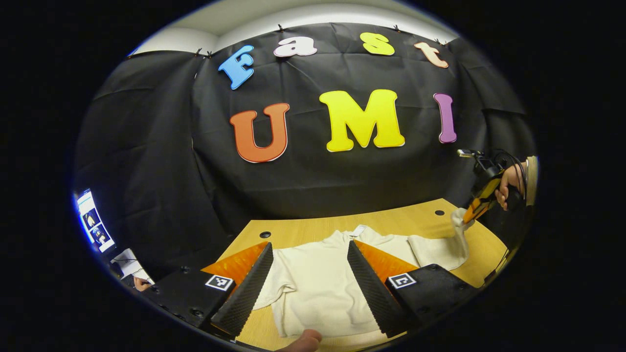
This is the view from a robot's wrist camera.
Relative to the camera, the spot at (260, 86) sits at a depth of 603 millimeters.
Between the spot at (413, 225) and the spot at (209, 178), the one that comes first in depth is the spot at (413, 225).
The spot at (259, 138) is at a depth of 667 millimeters.
